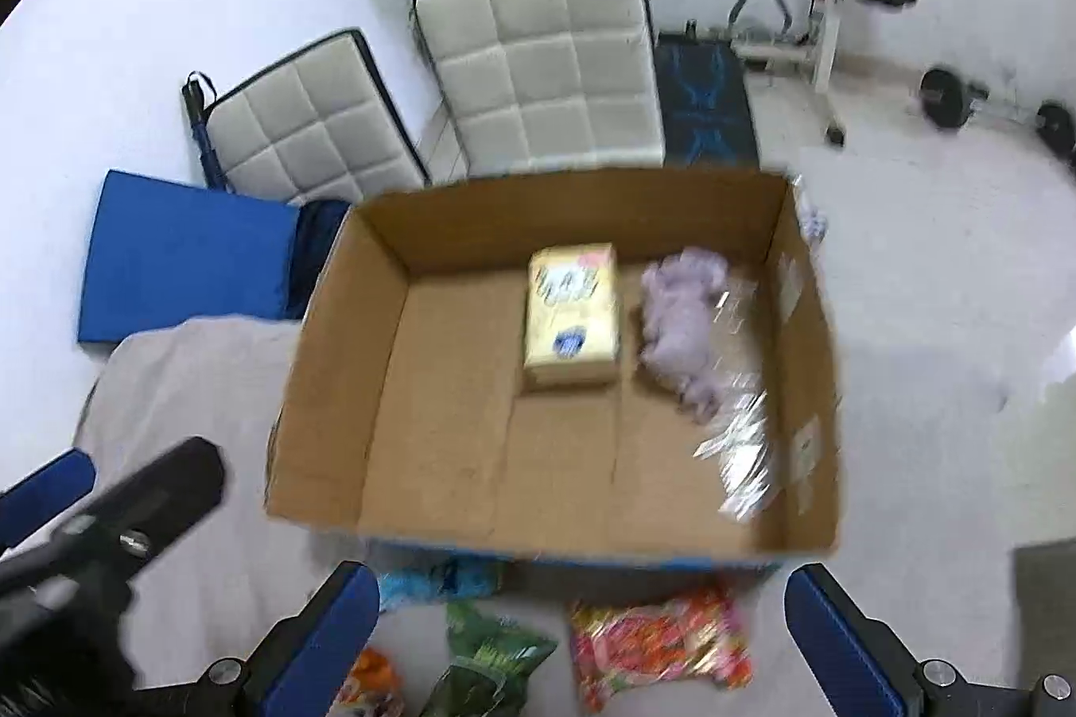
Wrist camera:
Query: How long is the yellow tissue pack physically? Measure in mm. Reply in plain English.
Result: Roughly 106mm.
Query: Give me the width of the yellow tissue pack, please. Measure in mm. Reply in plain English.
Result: 66mm, roughly.
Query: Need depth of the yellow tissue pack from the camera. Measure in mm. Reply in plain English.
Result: That's 334mm.
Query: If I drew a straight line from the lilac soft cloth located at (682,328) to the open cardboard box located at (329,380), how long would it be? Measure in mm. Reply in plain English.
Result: I get 255mm.
